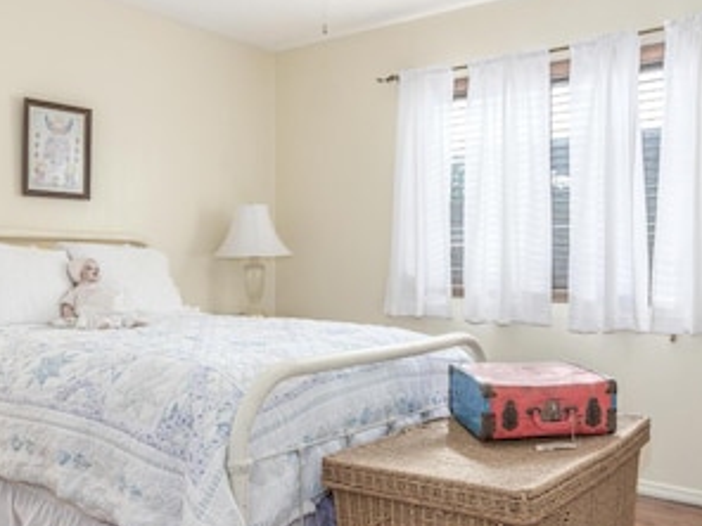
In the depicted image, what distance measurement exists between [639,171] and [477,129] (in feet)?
2.83

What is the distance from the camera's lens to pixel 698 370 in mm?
3522

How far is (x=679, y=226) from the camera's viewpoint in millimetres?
3453

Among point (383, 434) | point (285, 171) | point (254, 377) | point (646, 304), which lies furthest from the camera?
point (285, 171)

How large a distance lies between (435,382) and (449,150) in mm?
1940

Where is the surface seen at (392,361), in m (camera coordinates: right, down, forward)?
(0.13, 0.30, 2.43)

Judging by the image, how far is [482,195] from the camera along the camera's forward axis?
13.2 feet

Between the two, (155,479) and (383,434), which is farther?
(383,434)

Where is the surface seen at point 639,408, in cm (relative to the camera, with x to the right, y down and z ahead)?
(133, 67, 368)

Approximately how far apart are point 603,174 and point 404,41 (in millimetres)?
1455

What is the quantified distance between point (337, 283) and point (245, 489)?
2923mm

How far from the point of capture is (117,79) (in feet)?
13.5

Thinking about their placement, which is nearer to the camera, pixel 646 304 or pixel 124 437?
pixel 124 437

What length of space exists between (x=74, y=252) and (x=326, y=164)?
1806 millimetres

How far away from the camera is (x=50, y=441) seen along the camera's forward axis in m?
2.30

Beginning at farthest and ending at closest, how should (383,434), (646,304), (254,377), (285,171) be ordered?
(285,171), (646,304), (383,434), (254,377)

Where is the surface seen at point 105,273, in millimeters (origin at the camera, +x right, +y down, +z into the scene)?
(-1119, 47, 3470)

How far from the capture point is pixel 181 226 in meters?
4.50

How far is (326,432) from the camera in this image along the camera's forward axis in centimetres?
214

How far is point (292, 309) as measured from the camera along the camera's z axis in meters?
4.94

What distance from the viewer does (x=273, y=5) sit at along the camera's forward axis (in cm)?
417

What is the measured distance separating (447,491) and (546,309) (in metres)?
2.23

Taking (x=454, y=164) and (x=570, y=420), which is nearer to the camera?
(x=570, y=420)
